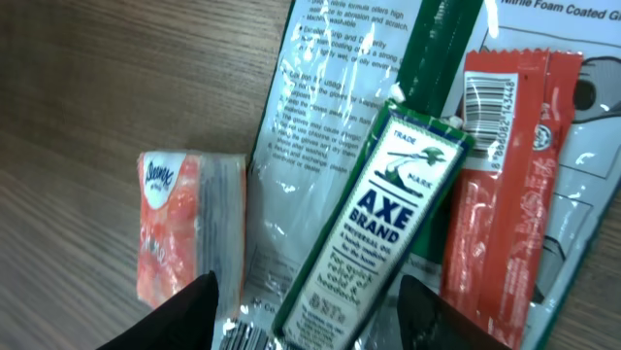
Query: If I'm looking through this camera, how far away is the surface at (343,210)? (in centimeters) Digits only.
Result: 10.5
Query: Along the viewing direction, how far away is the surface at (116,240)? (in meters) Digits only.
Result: 0.189
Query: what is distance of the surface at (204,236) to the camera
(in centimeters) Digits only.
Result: 13.8
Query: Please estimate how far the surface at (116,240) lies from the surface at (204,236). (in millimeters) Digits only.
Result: 87
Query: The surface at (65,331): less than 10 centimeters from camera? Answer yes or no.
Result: no
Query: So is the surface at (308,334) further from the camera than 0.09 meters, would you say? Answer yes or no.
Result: yes
